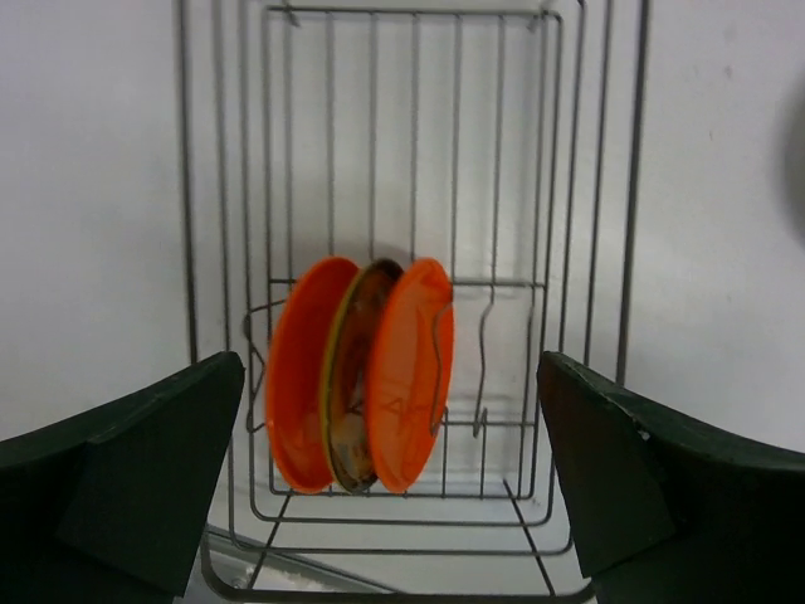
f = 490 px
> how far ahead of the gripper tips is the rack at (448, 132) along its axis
Still 10.0 in.
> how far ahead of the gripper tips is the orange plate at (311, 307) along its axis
Still 3.5 in.
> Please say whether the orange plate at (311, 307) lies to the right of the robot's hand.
No.
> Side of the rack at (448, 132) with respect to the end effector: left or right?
It's right for the rack at (448, 132).
